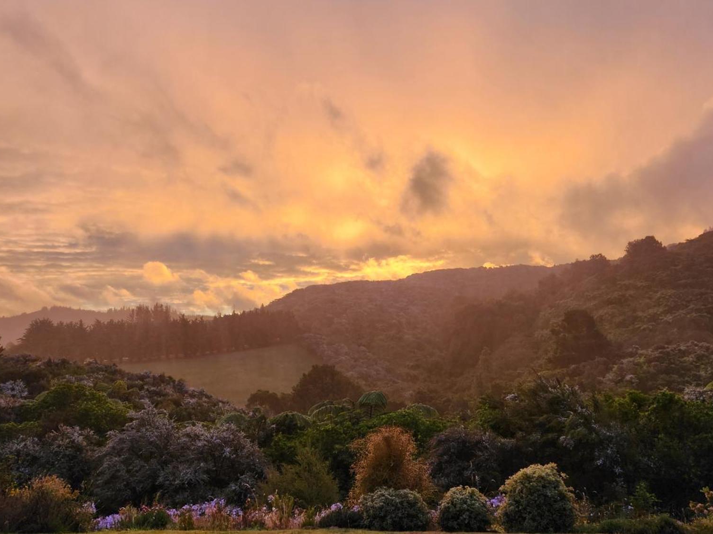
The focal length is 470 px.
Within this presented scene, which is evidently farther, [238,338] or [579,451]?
[238,338]

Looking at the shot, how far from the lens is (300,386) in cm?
5128

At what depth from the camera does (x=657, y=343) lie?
1894 inches

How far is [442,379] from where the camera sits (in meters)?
77.1

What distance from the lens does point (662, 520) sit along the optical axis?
9177mm

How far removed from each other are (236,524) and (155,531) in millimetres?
1847

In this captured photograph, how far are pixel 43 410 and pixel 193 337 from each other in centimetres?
4930

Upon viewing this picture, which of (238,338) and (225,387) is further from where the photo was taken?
(238,338)

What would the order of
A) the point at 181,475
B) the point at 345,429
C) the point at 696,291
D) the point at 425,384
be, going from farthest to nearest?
1. the point at 425,384
2. the point at 696,291
3. the point at 345,429
4. the point at 181,475

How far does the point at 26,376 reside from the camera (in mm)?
37192

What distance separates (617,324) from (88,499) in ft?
196

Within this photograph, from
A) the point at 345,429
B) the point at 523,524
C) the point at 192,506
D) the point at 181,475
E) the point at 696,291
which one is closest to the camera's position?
the point at 523,524

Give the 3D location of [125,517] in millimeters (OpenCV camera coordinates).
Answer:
(-5781, 6293, 12004)

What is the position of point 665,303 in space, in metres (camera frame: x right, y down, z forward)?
(37.80, 4.56, 56.35)

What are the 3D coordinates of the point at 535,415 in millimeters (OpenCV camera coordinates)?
(6789, 5620, 17564)

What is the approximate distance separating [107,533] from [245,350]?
68.5 metres

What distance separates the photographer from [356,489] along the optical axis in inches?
509

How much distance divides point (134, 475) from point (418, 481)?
30.6 feet

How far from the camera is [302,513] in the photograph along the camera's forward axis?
1140 centimetres

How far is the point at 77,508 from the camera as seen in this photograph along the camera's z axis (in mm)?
11638

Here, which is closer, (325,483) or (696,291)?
(325,483)

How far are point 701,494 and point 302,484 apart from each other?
36.9 feet

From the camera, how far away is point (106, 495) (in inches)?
597
